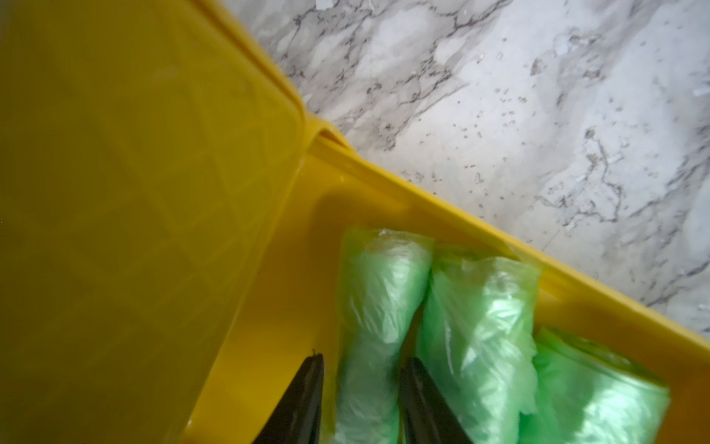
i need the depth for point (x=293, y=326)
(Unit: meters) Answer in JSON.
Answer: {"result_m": 0.139}
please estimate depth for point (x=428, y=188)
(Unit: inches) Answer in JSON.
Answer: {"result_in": 5.0}
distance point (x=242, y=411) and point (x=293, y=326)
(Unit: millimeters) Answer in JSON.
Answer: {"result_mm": 60}
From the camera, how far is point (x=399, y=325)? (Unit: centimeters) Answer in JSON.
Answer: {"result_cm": 8.8}
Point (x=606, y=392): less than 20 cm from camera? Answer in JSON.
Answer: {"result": true}
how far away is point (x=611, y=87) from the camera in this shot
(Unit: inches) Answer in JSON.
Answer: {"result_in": 4.2}
